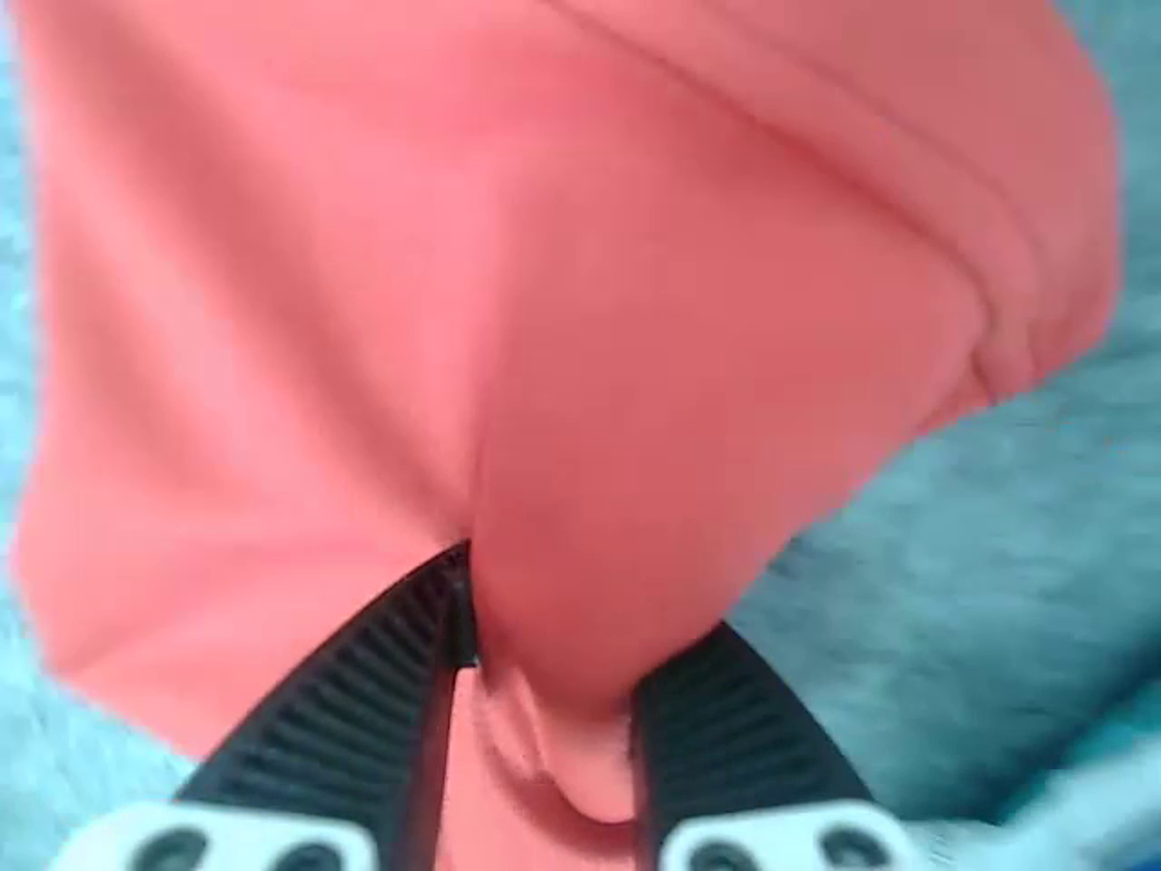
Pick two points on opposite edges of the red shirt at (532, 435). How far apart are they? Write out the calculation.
Actual size ≈ 14.8 cm
Edges: (42, 435), (922, 435)
Apparent size = 922 - 42 = 880 px
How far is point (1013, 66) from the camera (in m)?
0.103
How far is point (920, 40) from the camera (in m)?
0.101
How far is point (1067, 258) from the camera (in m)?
0.114
